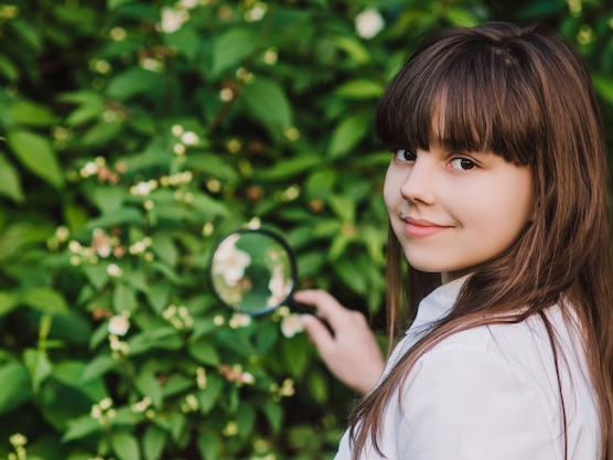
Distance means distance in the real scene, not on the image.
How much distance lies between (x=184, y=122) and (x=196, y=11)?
0.36 m

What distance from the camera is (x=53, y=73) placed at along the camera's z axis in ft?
9.95

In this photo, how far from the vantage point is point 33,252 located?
2472 millimetres

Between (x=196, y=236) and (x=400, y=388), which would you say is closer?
(x=400, y=388)

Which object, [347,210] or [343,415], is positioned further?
[343,415]

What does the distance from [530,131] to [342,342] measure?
835mm

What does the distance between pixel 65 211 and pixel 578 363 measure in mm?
1560

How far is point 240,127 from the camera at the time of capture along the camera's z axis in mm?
2856

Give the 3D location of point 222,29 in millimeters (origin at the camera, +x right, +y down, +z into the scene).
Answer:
(-254, -604, 2665)

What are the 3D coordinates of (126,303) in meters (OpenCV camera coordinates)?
(-0.43, 0.18, 2.13)

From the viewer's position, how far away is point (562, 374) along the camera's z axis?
5.18 ft

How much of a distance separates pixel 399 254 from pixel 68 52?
1497mm

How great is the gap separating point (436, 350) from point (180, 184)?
107cm

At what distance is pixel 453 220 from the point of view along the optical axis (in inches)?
63.1

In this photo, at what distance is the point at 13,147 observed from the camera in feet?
8.42

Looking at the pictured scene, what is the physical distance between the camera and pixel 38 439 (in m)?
2.23

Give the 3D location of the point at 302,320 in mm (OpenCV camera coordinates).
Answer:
(-10, 229, 2246)

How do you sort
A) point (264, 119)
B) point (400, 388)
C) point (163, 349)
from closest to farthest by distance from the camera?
point (400, 388), point (163, 349), point (264, 119)

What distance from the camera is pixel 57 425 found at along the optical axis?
7.06 ft

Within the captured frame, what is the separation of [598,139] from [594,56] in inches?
53.0

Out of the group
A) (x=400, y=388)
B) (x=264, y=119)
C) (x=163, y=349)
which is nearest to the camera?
(x=400, y=388)

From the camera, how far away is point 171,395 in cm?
220

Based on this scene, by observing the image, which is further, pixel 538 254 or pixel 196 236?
pixel 196 236
